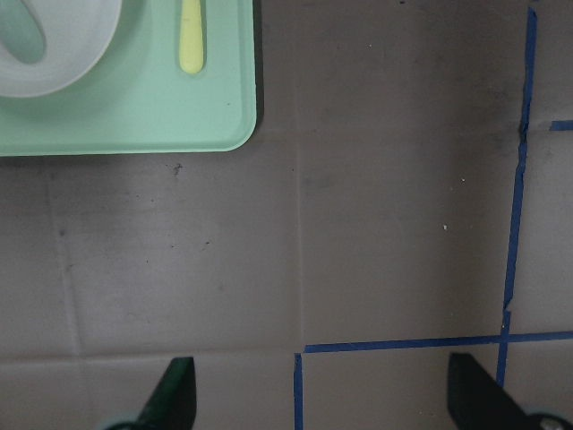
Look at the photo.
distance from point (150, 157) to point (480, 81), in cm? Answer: About 33.9 cm
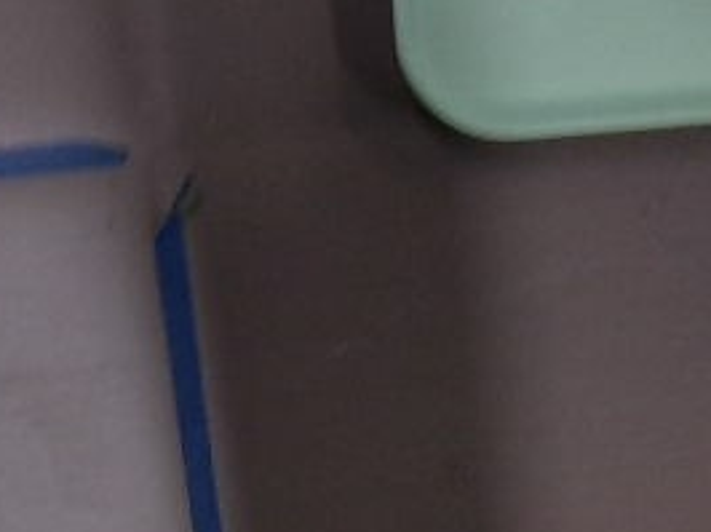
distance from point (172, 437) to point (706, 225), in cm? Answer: About 19.8 cm
